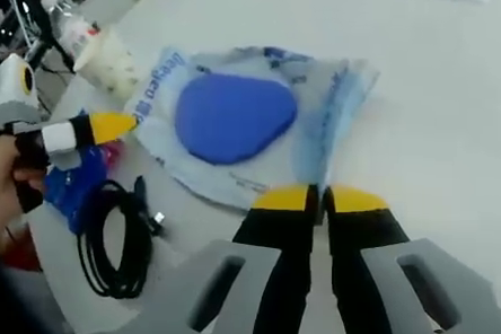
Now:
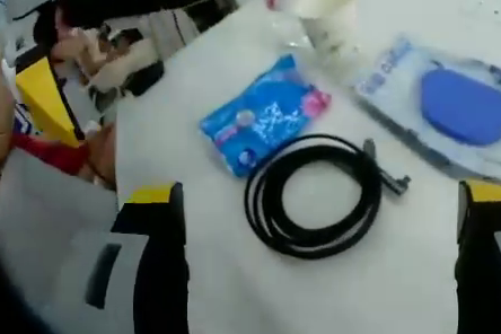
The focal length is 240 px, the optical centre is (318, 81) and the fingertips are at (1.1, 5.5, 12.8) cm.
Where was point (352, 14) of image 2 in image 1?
[116, 50]
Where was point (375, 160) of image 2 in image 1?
[144, 199]
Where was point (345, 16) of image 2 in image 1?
[105, 55]
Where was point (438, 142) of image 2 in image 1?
[189, 170]
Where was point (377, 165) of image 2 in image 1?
[145, 204]
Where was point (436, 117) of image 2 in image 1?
[187, 140]
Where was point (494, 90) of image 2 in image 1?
[262, 81]
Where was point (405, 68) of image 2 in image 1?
[168, 86]
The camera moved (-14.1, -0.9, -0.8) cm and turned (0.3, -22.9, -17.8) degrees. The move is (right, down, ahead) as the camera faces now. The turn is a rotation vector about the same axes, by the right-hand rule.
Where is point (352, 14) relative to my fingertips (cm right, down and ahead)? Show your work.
Same point in image 1: (116, 50)
Lens distortion: too large to triangulate
Depth by eye ≈ 24.4 cm
Right of the camera ≈ 3.6 cm
Down from the camera ≈ -7.1 cm
Offset = (right, down, depth) - fingertips = (3.6, -7.1, 24.4) - (1.1, 5.5, 12.8) = (2.5, -12.6, 11.6) cm
If I closed now, would that point be between the fingertips? no
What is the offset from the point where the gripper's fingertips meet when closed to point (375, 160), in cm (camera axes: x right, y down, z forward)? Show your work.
Same point in image 1: (144, 199)
Lens distortion: too large to triangulate
Depth by eye ≈ 18.6 cm
Right of the camera ≈ 4.7 cm
Down from the camera ≈ 6.6 cm
Offset = (right, down, depth) - fingertips = (4.7, 6.6, 18.6) - (1.1, 5.5, 12.8) = (3.6, 1.1, 5.8) cm
If I closed now, would that point be between the fingertips? no
